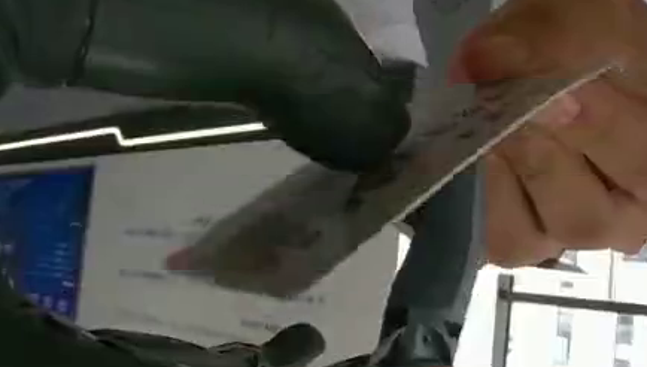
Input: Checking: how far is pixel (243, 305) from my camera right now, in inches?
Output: roughly 148.7 in
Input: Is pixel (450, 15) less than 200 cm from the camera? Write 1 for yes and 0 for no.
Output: 1
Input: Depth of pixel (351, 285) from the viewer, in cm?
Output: roughly 320.7 cm
